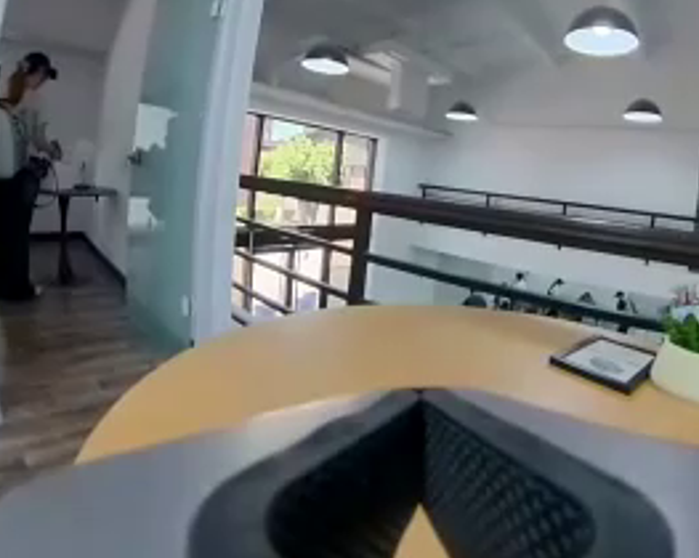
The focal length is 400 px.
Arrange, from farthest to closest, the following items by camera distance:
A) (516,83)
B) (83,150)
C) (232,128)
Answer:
(516,83), (83,150), (232,128)

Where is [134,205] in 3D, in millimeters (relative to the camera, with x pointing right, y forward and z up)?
(-1145, 2025, 349)

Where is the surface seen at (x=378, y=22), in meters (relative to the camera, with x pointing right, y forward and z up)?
(0.284, 4.246, 3.107)

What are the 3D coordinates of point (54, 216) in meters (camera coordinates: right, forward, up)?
(-2.523, 3.098, 0.427)

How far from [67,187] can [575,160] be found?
222.23 inches

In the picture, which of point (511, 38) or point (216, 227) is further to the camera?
point (511, 38)

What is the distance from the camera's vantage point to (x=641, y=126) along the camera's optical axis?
13.552 ft

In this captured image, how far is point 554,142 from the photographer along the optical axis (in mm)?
4960

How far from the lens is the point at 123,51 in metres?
2.543

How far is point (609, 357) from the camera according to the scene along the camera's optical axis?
22.77 inches

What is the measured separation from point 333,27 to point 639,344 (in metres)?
4.568

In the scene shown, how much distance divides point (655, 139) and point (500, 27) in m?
2.544

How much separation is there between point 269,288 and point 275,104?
214.5cm

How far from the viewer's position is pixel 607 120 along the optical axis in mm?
4390

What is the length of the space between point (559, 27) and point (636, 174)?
87.86 inches

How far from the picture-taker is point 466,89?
5.612 m

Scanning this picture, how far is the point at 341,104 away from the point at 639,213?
4.146 meters

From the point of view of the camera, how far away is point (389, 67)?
151.44 inches

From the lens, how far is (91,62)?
2.743 meters

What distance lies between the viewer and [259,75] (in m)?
3.808

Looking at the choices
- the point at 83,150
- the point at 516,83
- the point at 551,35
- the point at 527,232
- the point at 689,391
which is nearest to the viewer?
the point at 689,391

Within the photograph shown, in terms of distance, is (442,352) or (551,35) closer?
(442,352)

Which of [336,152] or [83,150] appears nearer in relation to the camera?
[83,150]
